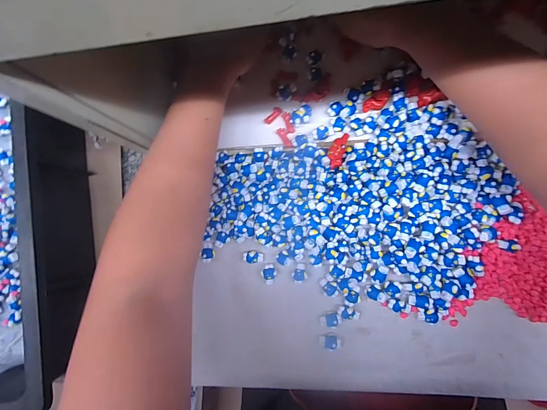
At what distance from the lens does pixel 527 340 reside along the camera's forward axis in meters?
0.273

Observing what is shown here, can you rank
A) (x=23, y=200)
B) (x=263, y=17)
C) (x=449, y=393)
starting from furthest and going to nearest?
(x=449, y=393) → (x=23, y=200) → (x=263, y=17)

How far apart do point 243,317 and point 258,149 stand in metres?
0.188

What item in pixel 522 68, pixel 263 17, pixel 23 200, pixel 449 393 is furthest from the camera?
pixel 449 393

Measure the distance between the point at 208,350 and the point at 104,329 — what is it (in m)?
0.152

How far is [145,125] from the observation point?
26.8 centimetres

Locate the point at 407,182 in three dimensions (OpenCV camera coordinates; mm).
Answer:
(134, -22, 284)

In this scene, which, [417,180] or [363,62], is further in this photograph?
[363,62]

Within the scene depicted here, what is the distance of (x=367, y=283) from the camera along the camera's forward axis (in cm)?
29.9

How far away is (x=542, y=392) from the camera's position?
262 millimetres

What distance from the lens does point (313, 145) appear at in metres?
0.299

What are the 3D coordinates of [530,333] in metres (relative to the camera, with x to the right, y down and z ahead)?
(0.246, 0.123, 0.273)

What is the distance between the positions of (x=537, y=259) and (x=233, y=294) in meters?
0.303

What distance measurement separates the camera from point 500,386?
27.3cm

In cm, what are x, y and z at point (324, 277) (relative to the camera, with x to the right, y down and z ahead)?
(5.5, 7.8, 30.8)

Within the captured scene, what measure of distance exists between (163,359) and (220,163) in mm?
196

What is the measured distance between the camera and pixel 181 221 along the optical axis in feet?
0.805

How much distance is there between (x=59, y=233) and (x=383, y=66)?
0.375 meters

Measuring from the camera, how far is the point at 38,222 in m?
0.262

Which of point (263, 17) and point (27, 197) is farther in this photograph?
point (27, 197)

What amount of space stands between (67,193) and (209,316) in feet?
0.667

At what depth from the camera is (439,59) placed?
245 mm
